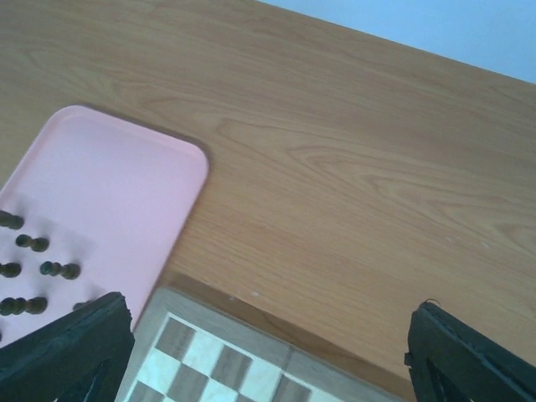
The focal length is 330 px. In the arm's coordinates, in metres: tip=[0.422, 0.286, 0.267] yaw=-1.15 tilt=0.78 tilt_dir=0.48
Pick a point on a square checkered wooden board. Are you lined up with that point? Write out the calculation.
Square checkered wooden board: pixel (199, 356)
Where the gripper would land if lowered vertically: (288, 314)
Gap right in the picture ~ -0.082 m
Gap up in the picture ~ -0.039 m
Picture right, in the arm's axes = (cos(yaw), sin(yaw)) = (cos(-1.15), sin(-1.15)) = (0.408, -0.913)
Picture up, in the arm's axes = (-sin(yaw), cos(yaw)) = (0.913, 0.408)
Move = gap right * picture right + gap up * picture up = -0.082 * (0.408, -0.913) + (-0.039) * (0.913, 0.408) = (-0.069, 0.059) m
Target = tip + move = (0.422, 0.286) + (-0.069, 0.059) = (0.353, 0.345) m
Length of the move = sqrt((-0.069)**2 + 0.059**2) = 0.091 m
Lined up (within 0.02 m)? 0.091 >= 0.02, so no
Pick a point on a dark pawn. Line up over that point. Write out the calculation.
Dark pawn: pixel (38, 244)
Where the gripper would land if lowered vertically: (288, 314)
Gap right in the picture ~ -0.272 m
Gap up in the picture ~ 0.067 m
Picture right, in the arm's axes = (cos(yaw), sin(yaw)) = (cos(-1.15), sin(-1.15)) = (0.408, -0.913)
Picture up, in the arm's axes = (-sin(yaw), cos(yaw)) = (0.913, 0.408)
Move = gap right * picture right + gap up * picture up = -0.272 * (0.408, -0.913) + 0.067 * (0.913, 0.408) = (-0.050, 0.276) m
Target = tip + move = (0.422, 0.286) + (-0.050, 0.276) = (0.372, 0.562) m
Length of the move = sqrt((-0.050)**2 + 0.276**2) = 0.280 m
Lined up already (within 0.02 m)? 0.280 >= 0.02, so no
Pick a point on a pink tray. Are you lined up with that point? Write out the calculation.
Pink tray: pixel (105, 186)
Where the gripper would land if lowered vertically: (288, 314)
Gap right in the picture ~ -0.215 m
Gap up in the picture ~ 0.140 m
Picture right, in the arm's axes = (cos(yaw), sin(yaw)) = (cos(-1.15), sin(-1.15)) = (0.408, -0.913)
Picture up, in the arm's axes = (-sin(yaw), cos(yaw)) = (0.913, 0.408)
Move = gap right * picture right + gap up * picture up = -0.215 * (0.408, -0.913) + 0.140 * (0.913, 0.408) = (0.040, 0.253) m
Target = tip + move = (0.422, 0.286) + (0.040, 0.253) = (0.462, 0.539) m
Length of the move = sqrt(0.040**2 + 0.253**2) = 0.256 m
Lined up (within 0.02 m)? 0.256 >= 0.02, so no
